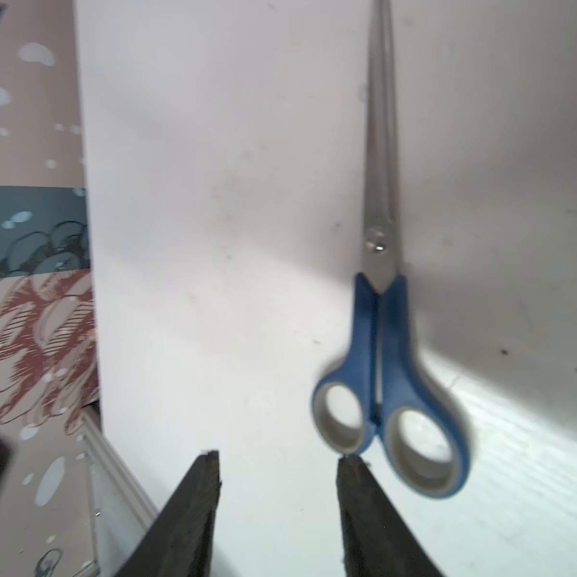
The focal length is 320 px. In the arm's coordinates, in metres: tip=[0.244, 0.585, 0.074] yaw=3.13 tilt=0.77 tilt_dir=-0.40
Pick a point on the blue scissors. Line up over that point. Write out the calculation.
Blue scissors: pixel (386, 350)
Where the gripper would land: (355, 401)
Gap right in the picture: about 0.012 m
Gap up in the picture: about 0.024 m
Picture right, in the arm's axes = (cos(yaw), sin(yaw)) = (cos(3.13), sin(3.13)) = (-1.000, 0.012)
Picture up, in the arm's axes = (-sin(yaw), cos(yaw)) = (-0.012, -1.000)
Move = gap right * picture right + gap up * picture up = 0.012 * (-1.000, 0.012) + 0.024 * (-0.012, -1.000) = (-0.012, -0.024) m
New position = tip + move = (0.244, 0.585) + (-0.012, -0.024) = (0.232, 0.561) m
Length of the move = sqrt((-0.012)^2 + (-0.024)^2) = 0.027 m
Lined up to begin with (within 0.02 m)? 0.027 >= 0.02, so no
